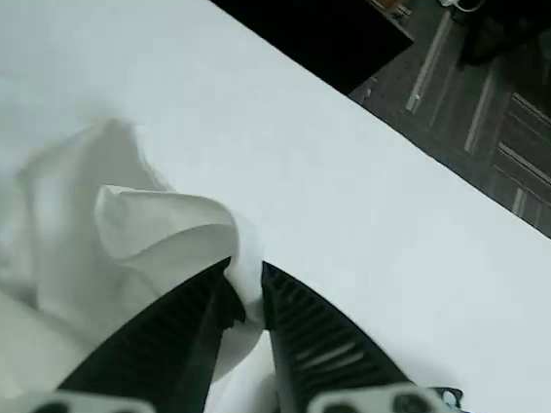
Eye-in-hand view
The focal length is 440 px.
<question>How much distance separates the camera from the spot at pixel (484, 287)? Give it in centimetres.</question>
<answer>36.7 cm.</answer>
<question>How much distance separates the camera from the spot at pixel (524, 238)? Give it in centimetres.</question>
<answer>39.8 cm.</answer>
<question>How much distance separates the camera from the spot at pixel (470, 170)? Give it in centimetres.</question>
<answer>140.7 cm.</answer>
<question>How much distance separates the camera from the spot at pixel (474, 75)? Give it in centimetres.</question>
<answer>154.5 cm.</answer>
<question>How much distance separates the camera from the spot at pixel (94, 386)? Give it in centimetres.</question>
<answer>8.2 cm.</answer>
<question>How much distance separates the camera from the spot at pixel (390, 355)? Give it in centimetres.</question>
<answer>32.1 cm.</answer>
